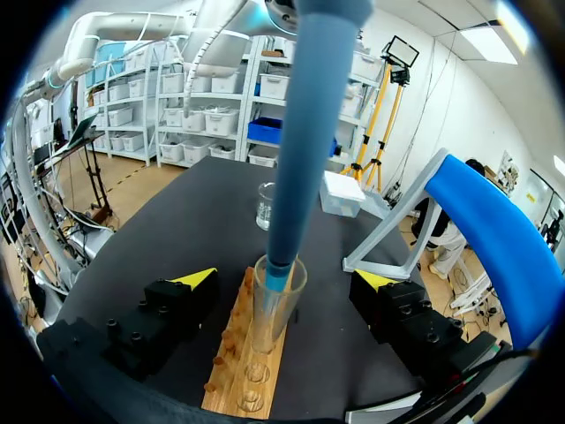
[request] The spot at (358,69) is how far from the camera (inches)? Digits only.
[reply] 49
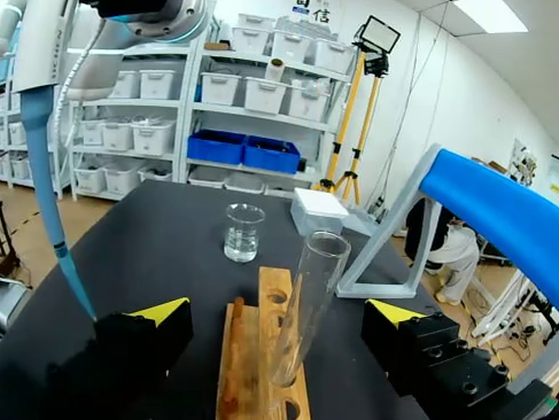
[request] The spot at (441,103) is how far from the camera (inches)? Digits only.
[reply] 85
